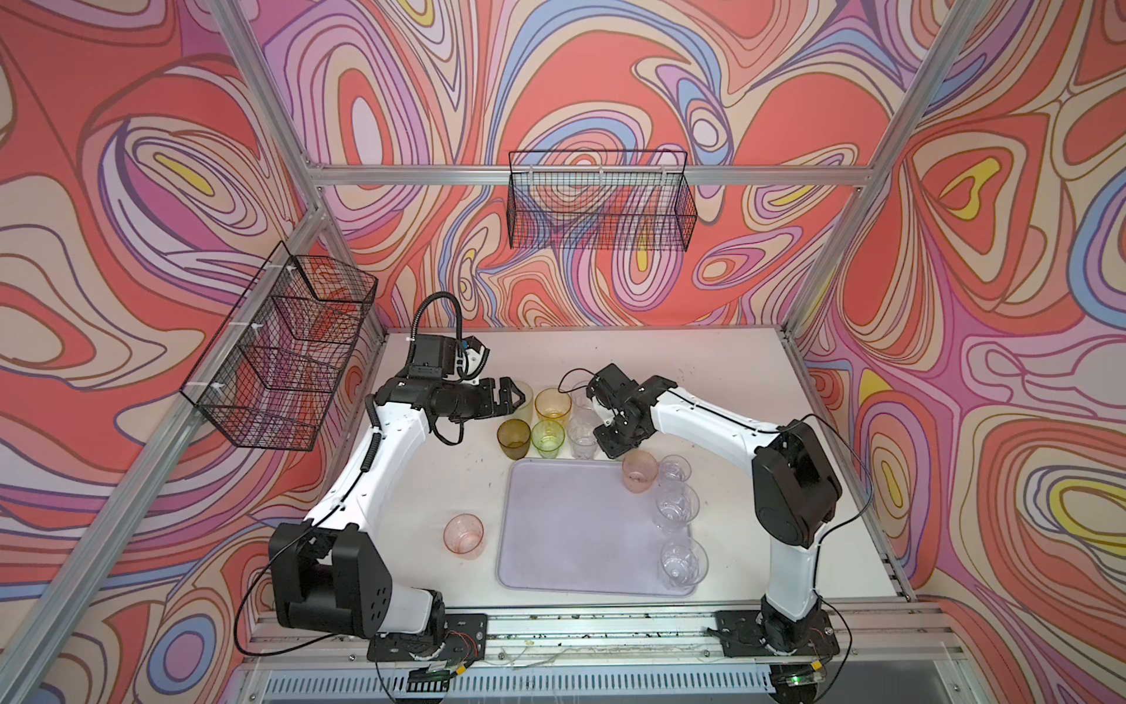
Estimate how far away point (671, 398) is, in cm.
62.6
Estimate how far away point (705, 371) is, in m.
1.136
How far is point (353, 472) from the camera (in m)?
0.474
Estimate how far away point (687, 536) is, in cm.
85.5
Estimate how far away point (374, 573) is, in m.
0.439
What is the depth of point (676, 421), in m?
0.624
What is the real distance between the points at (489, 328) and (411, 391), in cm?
70.3
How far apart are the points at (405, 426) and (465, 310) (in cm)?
73.1
